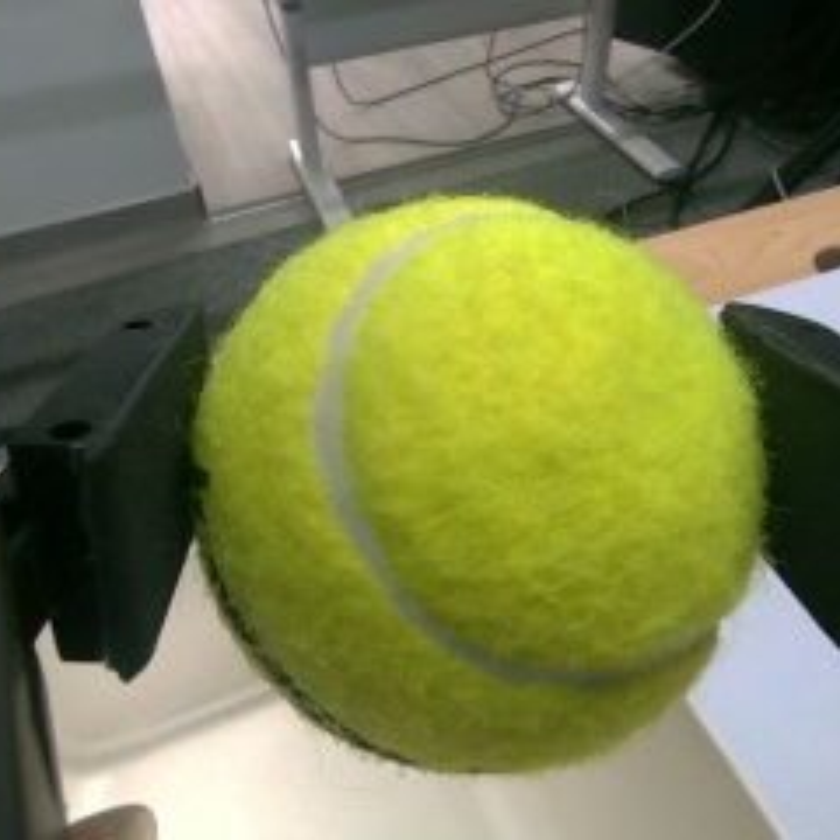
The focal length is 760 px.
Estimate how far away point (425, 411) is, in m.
0.076
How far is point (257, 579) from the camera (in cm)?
8.6
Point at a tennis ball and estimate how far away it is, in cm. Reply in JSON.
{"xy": [477, 446], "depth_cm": 7.5}
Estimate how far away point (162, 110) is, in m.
1.614
